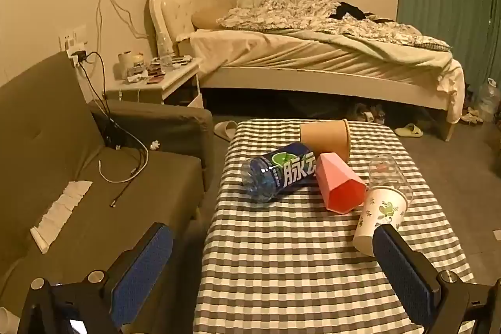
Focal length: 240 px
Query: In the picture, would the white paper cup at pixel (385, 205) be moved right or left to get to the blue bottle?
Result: left
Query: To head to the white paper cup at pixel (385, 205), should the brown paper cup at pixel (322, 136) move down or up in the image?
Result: down
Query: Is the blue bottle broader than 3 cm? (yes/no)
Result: Yes.
